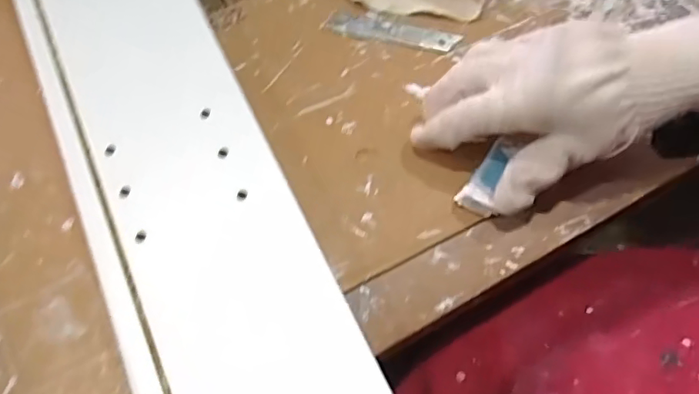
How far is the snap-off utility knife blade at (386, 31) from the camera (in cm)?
41.9
